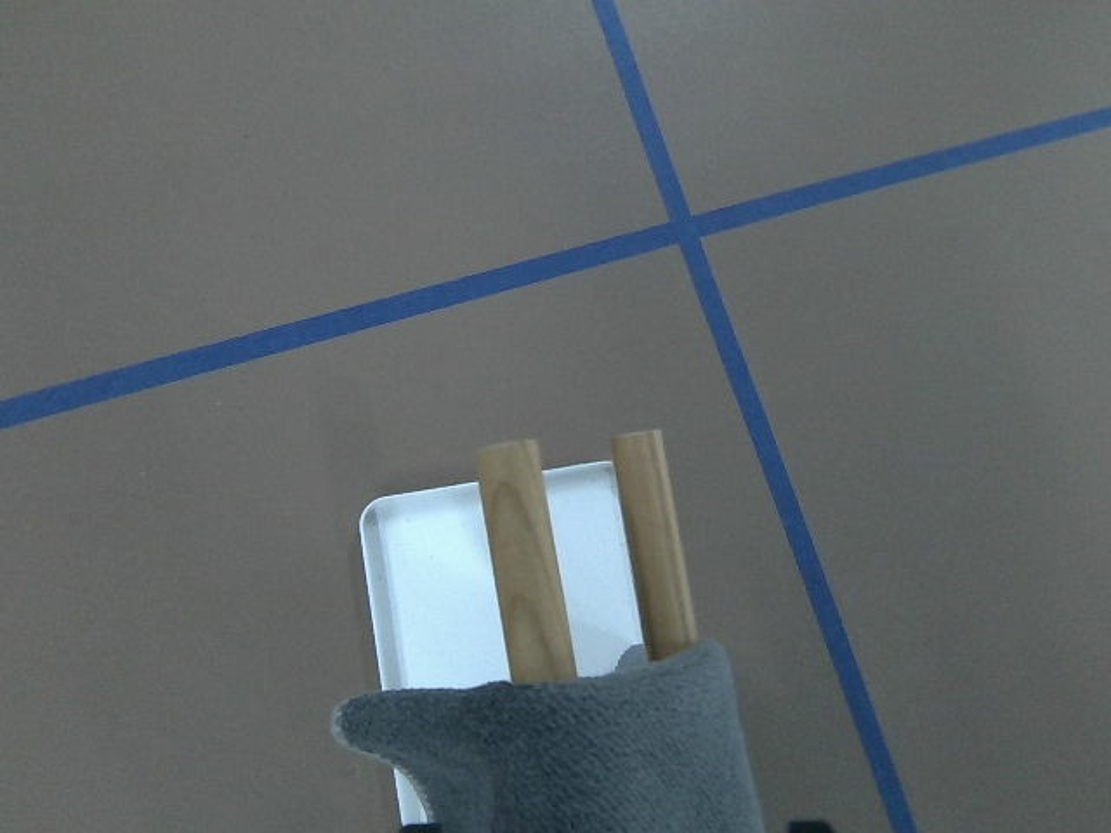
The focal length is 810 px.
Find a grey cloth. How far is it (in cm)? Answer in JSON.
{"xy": [631, 750], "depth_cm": 17.6}
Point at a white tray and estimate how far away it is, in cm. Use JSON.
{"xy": [426, 554], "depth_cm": 30.4}
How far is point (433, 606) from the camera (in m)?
0.302
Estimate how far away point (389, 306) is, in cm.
31.8
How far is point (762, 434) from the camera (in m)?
0.342
